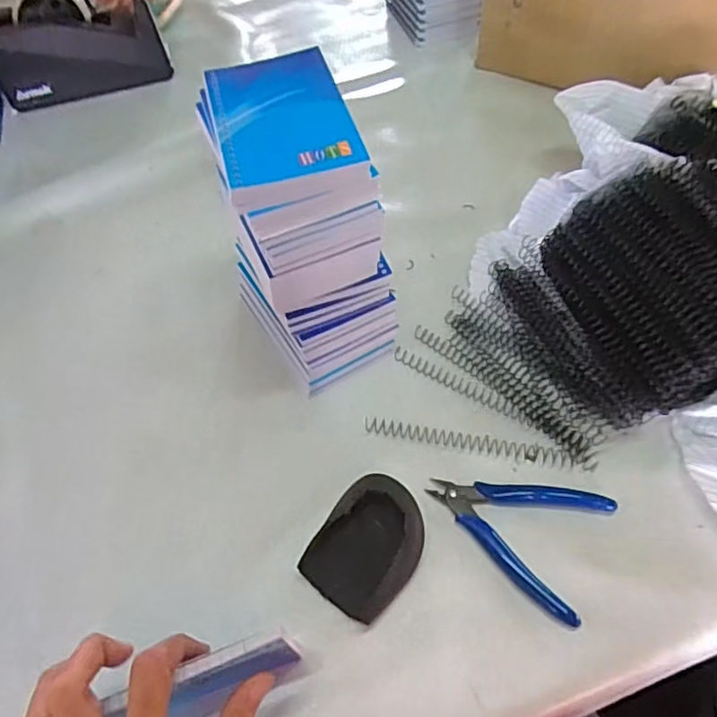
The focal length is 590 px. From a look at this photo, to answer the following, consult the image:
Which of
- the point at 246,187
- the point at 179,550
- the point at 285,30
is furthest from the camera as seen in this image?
the point at 285,30

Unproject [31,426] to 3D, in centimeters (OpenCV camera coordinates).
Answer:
(-25.9, 5.4, 47.1)

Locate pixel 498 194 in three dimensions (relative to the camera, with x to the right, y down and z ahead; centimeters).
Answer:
(13.9, -16.2, 58.6)

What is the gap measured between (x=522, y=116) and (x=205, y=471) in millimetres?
494

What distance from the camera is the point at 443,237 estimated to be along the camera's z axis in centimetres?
56.3

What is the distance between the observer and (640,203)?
46.1 centimetres

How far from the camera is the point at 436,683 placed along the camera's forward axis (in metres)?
0.356

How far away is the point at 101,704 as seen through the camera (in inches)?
11.20

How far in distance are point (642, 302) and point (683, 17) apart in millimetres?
299

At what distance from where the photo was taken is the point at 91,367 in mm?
502

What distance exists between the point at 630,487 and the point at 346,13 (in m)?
0.711

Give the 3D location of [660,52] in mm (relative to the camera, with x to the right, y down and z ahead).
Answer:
(288, -293, 567)

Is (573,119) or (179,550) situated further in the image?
(573,119)

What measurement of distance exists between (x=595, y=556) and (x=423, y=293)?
25.0 cm

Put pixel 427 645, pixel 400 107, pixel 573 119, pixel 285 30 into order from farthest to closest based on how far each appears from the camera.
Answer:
pixel 285 30
pixel 400 107
pixel 573 119
pixel 427 645

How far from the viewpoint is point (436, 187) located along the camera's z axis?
0.604 meters

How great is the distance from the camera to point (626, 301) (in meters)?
0.440

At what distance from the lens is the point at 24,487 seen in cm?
43.8

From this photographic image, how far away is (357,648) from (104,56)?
677 mm

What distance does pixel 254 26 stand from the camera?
77.1cm

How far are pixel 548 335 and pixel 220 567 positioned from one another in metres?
0.299

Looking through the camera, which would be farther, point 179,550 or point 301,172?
point 179,550

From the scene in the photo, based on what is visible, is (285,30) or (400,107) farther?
(285,30)
